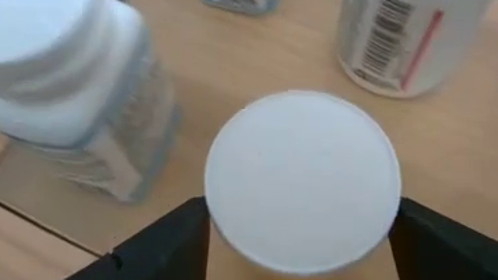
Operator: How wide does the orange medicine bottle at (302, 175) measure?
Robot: 4.4 cm
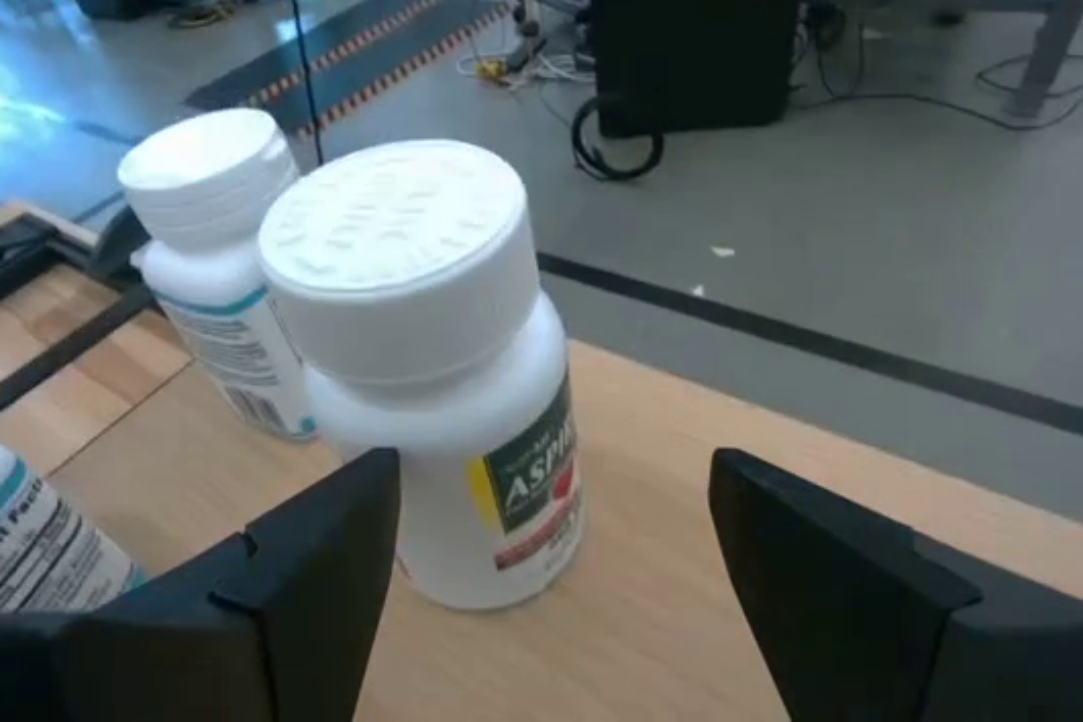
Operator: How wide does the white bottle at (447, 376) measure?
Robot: 4.6 cm
